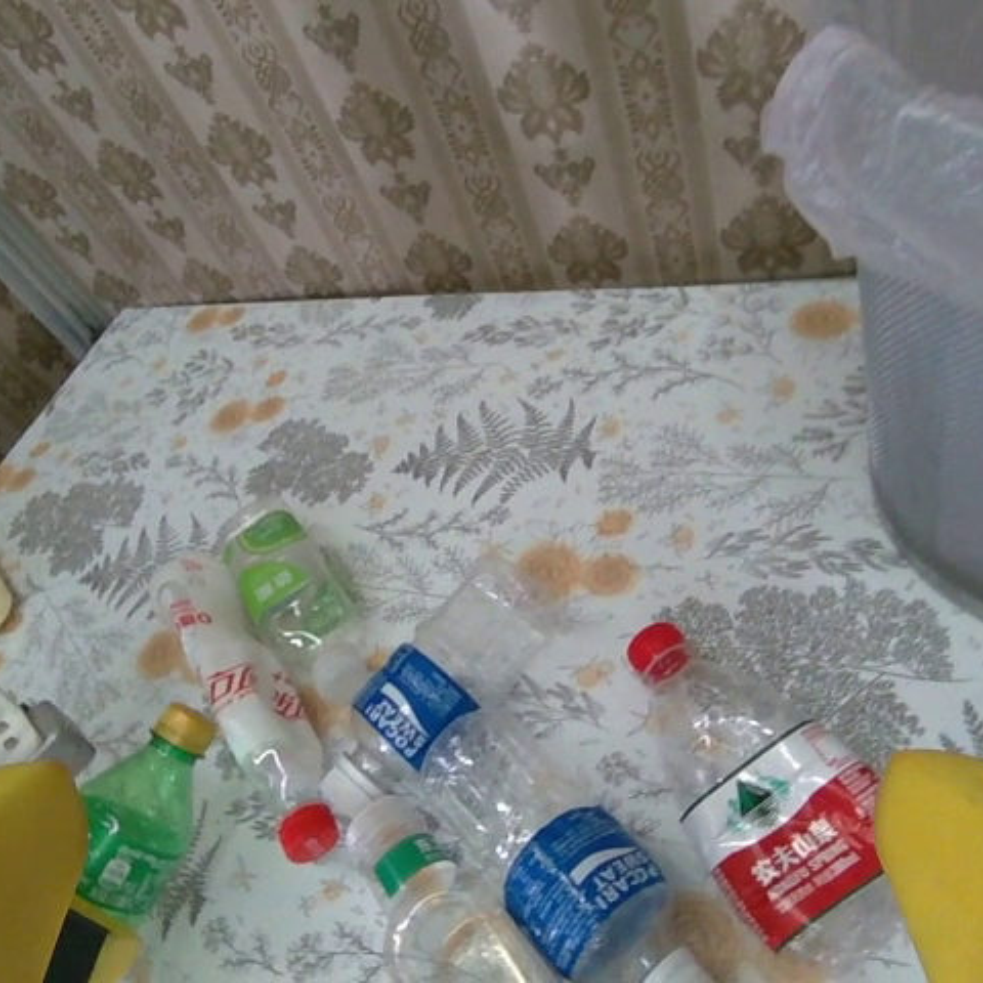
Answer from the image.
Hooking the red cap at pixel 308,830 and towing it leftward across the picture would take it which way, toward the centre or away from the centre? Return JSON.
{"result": "away from the centre"}

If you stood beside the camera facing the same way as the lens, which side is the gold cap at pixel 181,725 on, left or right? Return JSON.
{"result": "left"}

